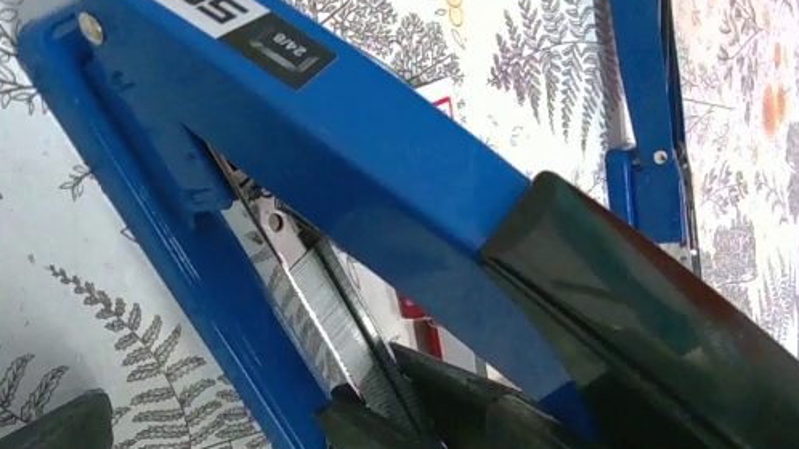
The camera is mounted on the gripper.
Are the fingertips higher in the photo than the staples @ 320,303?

No.

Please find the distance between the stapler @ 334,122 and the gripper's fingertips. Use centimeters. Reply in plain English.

6.2 cm away.

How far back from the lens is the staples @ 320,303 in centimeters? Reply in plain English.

Roughly 15.8 cm.

